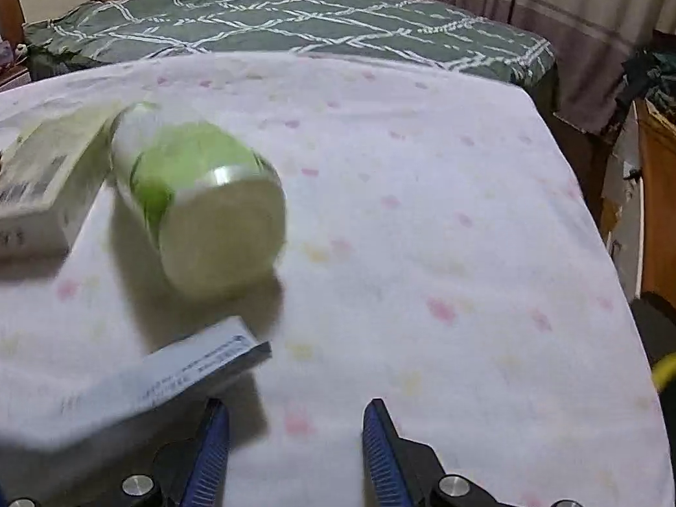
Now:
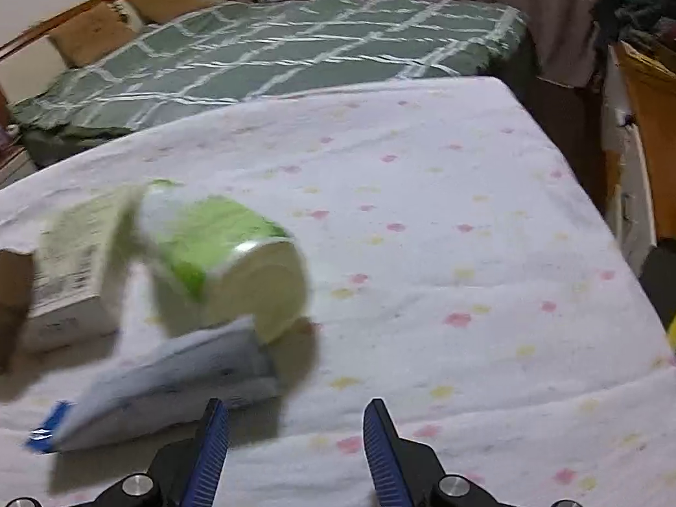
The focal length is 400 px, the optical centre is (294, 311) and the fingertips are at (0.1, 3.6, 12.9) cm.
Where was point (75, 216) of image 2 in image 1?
[53, 126]
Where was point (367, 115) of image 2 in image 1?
[382, 88]
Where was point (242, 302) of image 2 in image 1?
[207, 238]
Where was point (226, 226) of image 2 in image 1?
[207, 149]
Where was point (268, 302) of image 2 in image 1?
[237, 245]
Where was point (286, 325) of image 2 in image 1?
[252, 276]
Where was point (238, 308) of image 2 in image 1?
[202, 244]
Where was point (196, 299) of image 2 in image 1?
[157, 224]
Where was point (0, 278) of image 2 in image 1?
out of view
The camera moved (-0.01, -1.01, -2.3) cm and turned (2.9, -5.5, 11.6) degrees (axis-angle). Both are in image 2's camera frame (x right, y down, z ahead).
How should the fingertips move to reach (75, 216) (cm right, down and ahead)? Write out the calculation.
Same point in image 1: (53, 126)
Lens distortion: too large to triangulate
Estimated depth ≈ 25.3 cm
Right of the camera ≈ -15.9 cm
Down from the camera ≈ -6.9 cm
From the fingertips = (right, down, depth) - fingertips = (-15.9, -6.9, 25.3) - (0.1, 3.6, 12.9) = (-16.0, -10.5, 12.4) cm
Between the fingers? no
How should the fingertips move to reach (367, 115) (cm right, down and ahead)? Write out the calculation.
Same point in image 1: (382, 88)
Lens distortion: too large to triangulate
Estimated depth ≈ 29.2 cm
Right of the camera ≈ 5.9 cm
Down from the camera ≈ -15.9 cm
From the fingertips = (right, down, depth) - fingertips = (5.9, -15.9, 29.2) - (0.1, 3.6, 12.9) = (5.8, -19.5, 16.3) cm
Between the fingers? no
